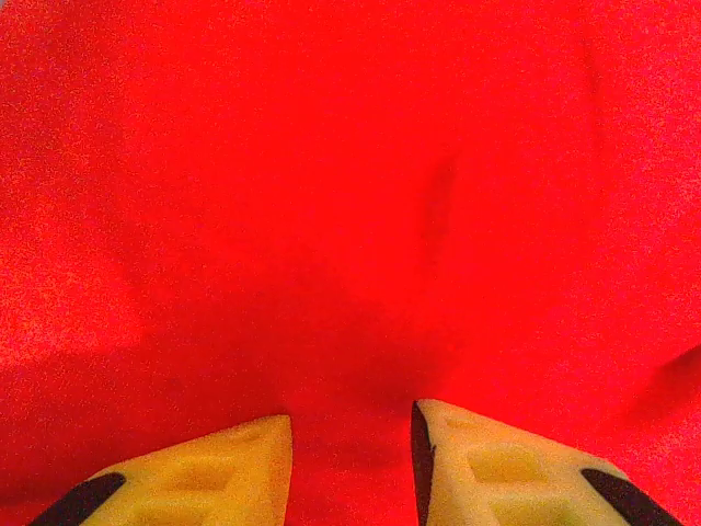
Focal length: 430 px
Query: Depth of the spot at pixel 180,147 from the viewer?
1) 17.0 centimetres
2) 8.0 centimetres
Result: 2) 8.0 centimetres
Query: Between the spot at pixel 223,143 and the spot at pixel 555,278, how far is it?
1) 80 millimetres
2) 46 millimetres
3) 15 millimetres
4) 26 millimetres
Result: 1) 80 millimetres
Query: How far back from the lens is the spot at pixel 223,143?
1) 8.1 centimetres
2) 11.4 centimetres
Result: 1) 8.1 centimetres
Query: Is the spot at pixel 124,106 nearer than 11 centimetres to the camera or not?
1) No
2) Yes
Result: 2) Yes
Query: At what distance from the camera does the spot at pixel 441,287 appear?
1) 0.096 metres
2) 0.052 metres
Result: 1) 0.096 metres
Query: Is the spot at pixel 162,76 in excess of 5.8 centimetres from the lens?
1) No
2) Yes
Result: 2) Yes
